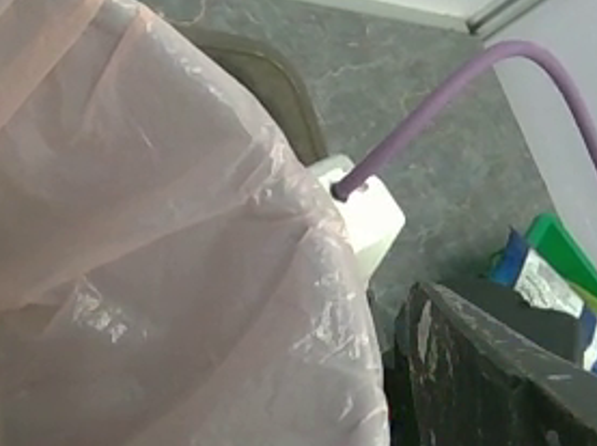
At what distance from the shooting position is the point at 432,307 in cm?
13.5

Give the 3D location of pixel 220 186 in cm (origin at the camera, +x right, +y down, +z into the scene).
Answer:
(-2.5, -1.2, 26.9)

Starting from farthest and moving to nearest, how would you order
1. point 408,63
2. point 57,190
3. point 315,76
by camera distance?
1. point 408,63
2. point 315,76
3. point 57,190

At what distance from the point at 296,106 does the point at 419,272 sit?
0.255 metres

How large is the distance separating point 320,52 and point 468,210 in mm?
214

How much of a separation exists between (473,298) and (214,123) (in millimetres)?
133

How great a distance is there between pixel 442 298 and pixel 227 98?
0.143 meters

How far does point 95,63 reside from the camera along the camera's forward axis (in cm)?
26.2

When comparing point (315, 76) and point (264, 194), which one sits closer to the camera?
point (264, 194)

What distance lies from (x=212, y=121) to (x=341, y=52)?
1.886 feet

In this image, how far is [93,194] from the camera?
0.291m

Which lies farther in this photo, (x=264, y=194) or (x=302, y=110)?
(x=302, y=110)

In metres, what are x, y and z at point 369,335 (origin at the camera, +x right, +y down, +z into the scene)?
(0.021, 0.034, 0.263)

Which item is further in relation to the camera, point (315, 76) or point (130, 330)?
point (315, 76)

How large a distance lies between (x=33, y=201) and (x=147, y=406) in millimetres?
86

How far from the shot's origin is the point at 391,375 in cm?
36.8

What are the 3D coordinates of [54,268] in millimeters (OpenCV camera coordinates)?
(-91, 17, 309)

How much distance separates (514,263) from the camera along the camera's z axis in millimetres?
699

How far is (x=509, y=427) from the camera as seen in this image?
101mm

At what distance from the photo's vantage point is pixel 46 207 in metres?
0.304

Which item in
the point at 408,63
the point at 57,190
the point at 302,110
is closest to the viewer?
the point at 57,190

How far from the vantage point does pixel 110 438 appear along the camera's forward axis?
30.2 cm

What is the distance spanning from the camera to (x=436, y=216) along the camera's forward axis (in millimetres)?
809
